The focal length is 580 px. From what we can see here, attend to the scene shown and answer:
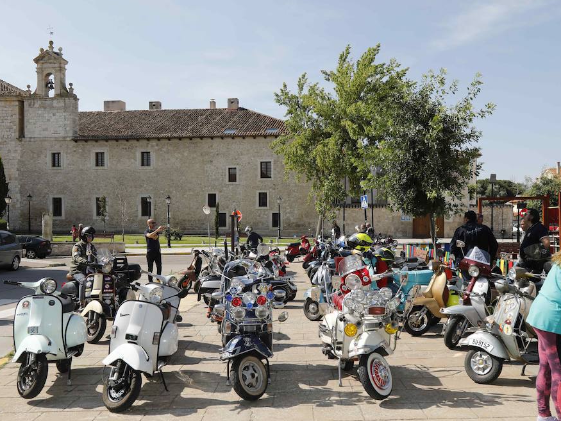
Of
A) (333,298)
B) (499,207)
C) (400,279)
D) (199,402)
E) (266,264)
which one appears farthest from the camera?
(499,207)

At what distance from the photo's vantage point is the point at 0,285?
16.2m

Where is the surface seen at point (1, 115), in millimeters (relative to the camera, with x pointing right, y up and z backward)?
(-25564, 8657, -54066)

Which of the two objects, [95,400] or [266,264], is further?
[266,264]

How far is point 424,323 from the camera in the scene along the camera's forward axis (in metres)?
8.92

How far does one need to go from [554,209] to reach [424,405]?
10.6 metres

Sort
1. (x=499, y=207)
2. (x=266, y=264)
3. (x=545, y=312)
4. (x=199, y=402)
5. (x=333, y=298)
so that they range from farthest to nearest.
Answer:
(x=499, y=207)
(x=266, y=264)
(x=333, y=298)
(x=199, y=402)
(x=545, y=312)

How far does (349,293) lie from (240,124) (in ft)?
160

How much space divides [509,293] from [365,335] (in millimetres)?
2023

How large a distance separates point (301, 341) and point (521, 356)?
3284 mm

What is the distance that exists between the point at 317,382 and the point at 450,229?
140 feet

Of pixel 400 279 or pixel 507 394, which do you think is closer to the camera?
pixel 507 394

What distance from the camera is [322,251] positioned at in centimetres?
1567

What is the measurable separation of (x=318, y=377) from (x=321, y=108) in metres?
26.6

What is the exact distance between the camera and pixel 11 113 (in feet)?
178

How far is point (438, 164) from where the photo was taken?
14.5 meters

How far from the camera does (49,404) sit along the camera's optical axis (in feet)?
18.9

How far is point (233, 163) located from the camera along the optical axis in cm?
5362

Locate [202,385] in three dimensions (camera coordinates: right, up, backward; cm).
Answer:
(-84, -190, -628)

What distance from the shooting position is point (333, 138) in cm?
3126

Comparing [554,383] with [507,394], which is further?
[507,394]

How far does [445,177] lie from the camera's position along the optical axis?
48.0 feet

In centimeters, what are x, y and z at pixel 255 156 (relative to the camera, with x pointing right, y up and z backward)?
(-226, 487, -5316)
